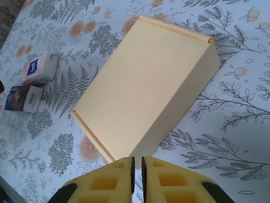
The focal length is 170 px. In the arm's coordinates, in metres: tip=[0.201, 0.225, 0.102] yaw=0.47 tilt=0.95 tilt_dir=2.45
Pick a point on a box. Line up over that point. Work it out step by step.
Box: pixel (147, 84)
Going straight down, the gripper lands at: (181, 166)
Offset right in the picture ≈ -0.013 m
Offset up in the picture ≈ 0.076 m
Picture right, in the arm's axes = (cos(yaw), sin(yaw)) = (cos(0.47), sin(0.47)) = (0.892, 0.453)
Picture up, in the arm's axes = (-sin(yaw), cos(yaw)) = (-0.453, 0.892)
Move = offset right × picture right + offset up × picture up = -0.013 × (0.892, 0.453) + 0.076 × (-0.453, 0.892) = (-0.046, 0.062) m
Target = tip + move = (0.201, 0.225) + (-0.046, 0.062) = (0.155, 0.287) m
Distance to move = √((-0.046)² + 0.062²) = 0.077 m
Lined up before the move (within 0.02 m)? 0.077 ≥ 0.02, so no
